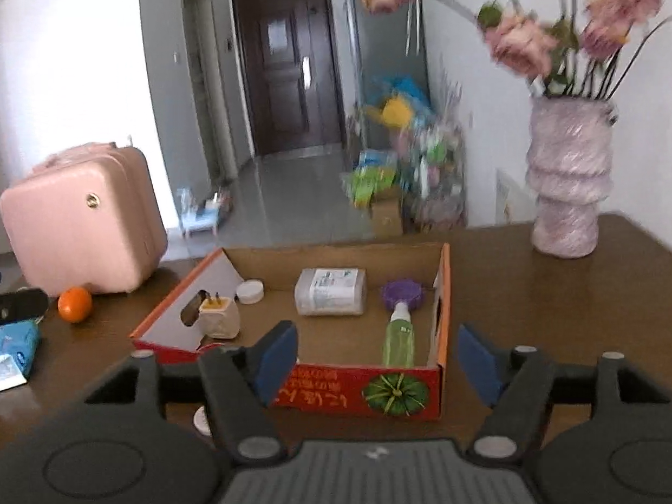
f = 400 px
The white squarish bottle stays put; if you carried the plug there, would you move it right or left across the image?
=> right
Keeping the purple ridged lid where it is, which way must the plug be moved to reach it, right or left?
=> right
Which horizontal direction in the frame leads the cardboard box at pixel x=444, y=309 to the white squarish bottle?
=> left
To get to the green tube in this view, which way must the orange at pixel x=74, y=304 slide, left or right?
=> right
